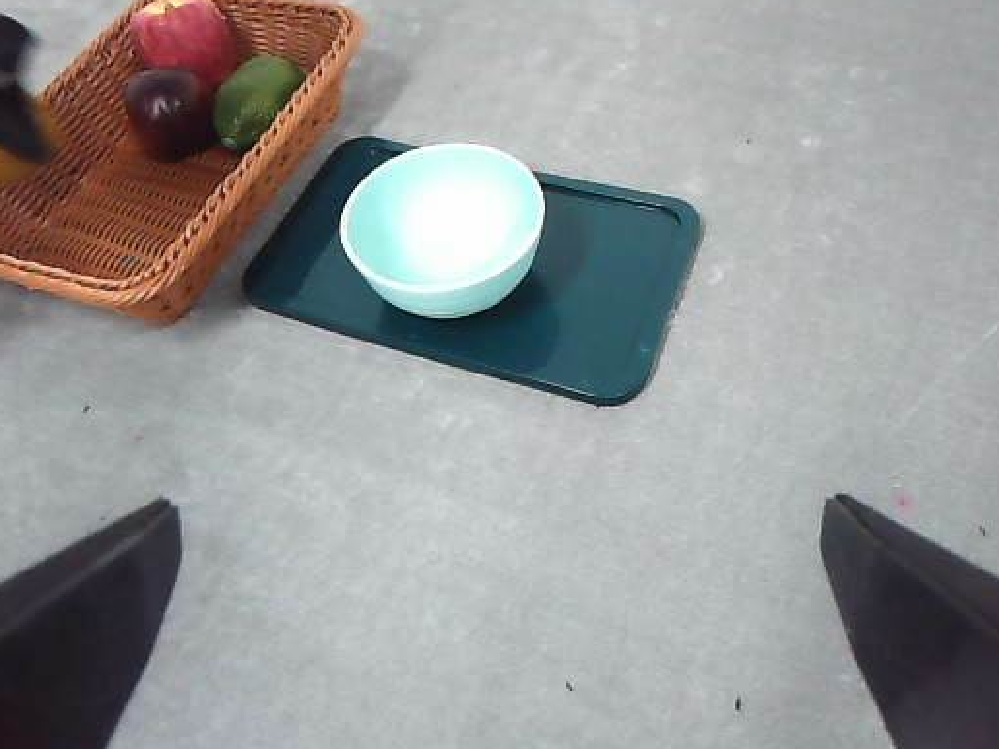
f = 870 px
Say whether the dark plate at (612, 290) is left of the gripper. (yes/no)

no

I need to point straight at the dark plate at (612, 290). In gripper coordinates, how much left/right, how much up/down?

right 6.8 cm, then down 10.7 cm

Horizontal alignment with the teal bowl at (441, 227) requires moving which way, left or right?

left

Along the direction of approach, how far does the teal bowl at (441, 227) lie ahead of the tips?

43.4 cm

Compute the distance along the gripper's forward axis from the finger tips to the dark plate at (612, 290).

40.0 cm

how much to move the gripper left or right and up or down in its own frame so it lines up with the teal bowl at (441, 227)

left 3.8 cm, then down 7.7 cm

